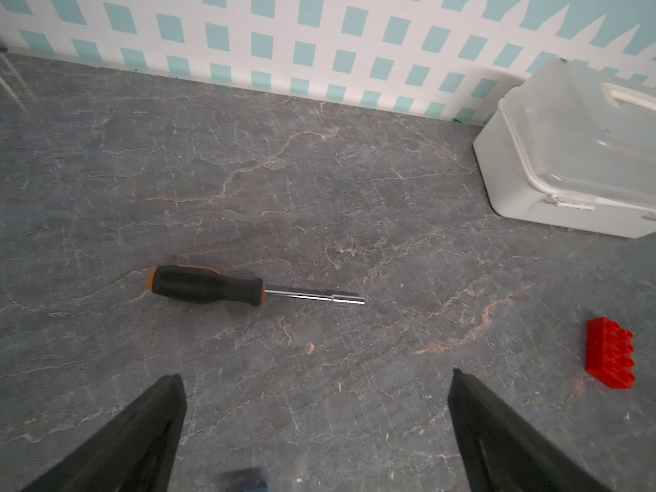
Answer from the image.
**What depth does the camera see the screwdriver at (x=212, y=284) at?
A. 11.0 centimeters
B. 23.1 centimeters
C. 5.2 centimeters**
B

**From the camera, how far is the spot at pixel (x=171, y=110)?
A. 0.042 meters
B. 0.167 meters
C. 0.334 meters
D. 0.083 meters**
C

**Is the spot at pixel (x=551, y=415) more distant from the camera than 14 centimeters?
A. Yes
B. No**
A

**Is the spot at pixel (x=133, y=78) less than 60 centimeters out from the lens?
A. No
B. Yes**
B

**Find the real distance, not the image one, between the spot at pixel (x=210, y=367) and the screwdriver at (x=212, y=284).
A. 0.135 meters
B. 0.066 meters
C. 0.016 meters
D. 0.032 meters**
B

